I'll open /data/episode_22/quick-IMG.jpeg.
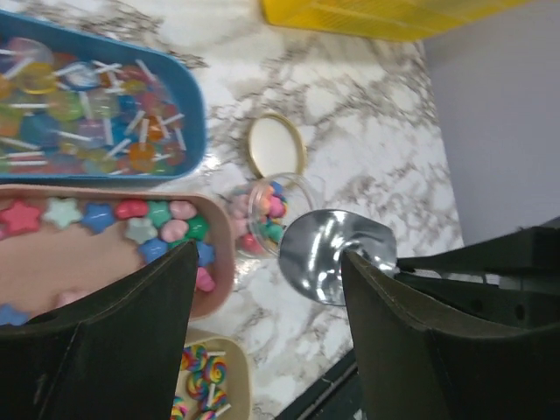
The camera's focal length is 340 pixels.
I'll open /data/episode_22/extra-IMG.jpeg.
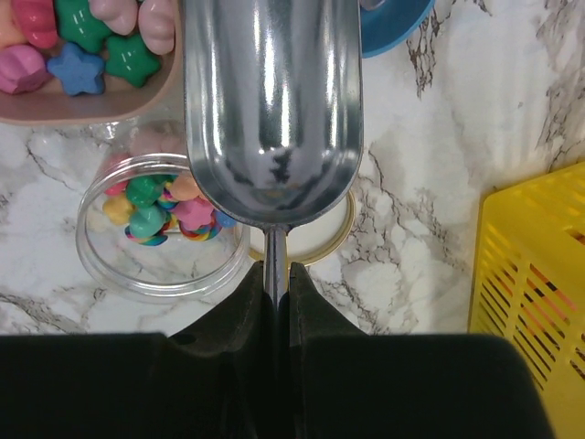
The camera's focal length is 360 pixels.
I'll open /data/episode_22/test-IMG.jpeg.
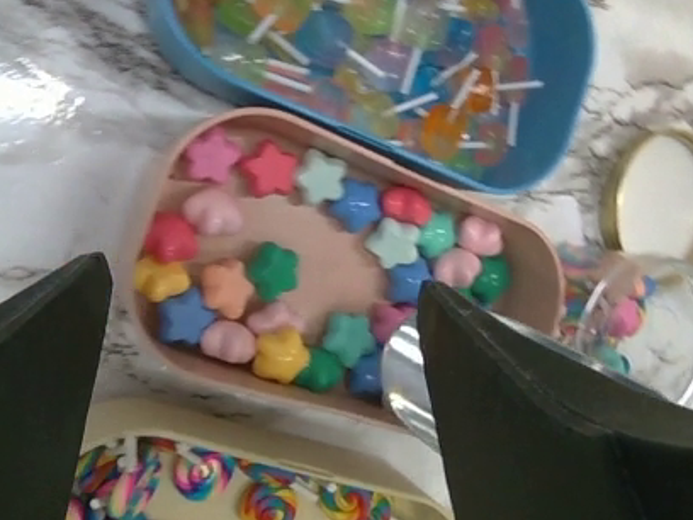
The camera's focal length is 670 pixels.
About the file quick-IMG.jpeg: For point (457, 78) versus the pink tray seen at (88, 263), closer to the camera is the pink tray seen at (88, 263).
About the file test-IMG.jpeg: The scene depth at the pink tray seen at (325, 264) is twenty-nine centimetres.
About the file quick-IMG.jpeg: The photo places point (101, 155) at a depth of twenty-six centimetres.
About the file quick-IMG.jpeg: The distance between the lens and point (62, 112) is twenty-four centimetres.
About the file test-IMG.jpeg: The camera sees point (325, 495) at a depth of thirty centimetres.
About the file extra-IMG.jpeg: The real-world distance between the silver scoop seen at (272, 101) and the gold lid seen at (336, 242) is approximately eighteen centimetres.
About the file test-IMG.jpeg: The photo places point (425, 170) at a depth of twenty-eight centimetres.
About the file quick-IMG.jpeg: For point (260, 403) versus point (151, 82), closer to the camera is point (151, 82).
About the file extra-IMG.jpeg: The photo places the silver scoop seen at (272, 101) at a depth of eleven centimetres.
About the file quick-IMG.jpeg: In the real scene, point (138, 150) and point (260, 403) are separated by twenty-eight centimetres, point to point.
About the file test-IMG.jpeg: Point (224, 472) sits twenty-eight centimetres from the camera.
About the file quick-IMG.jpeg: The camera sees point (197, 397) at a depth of thirty centimetres.
